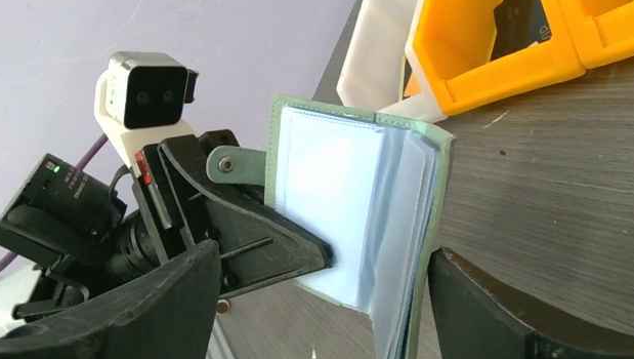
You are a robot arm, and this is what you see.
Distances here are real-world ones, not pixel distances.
dist pixel (x=545, y=29) to pixel (x=208, y=296)? Tell me briefly.
=> That's roughly 330 mm.
Could you check if pixel (x=587, y=1) is closer to the camera than 100 mm? (Y/N)
=> N
Which sits further from the lens, pixel (x=601, y=50) or pixel (x=545, y=29)? Tell me briefly.
=> Pixel (x=545, y=29) is more distant.
How far from the camera would you say pixel (x=299, y=57) is? Tell me briefly.
=> That's 814 mm.
